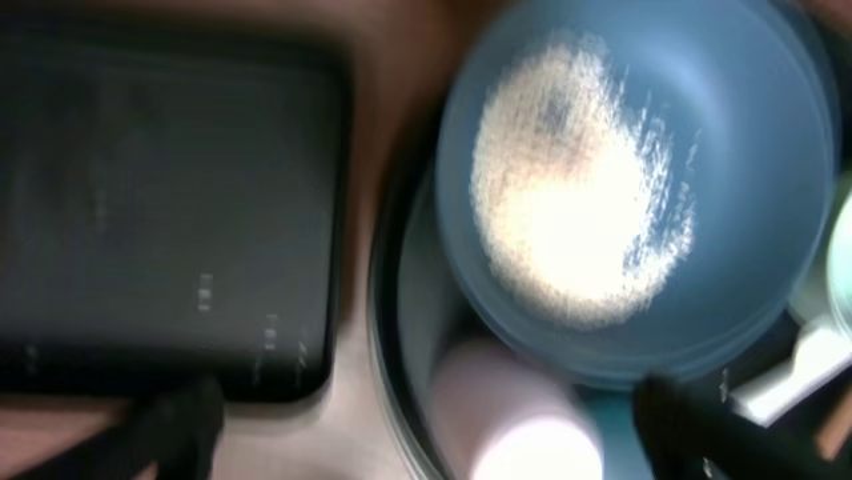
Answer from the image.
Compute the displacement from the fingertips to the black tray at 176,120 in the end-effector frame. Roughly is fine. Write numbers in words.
Five inches to the left / one inch up / six inches forward
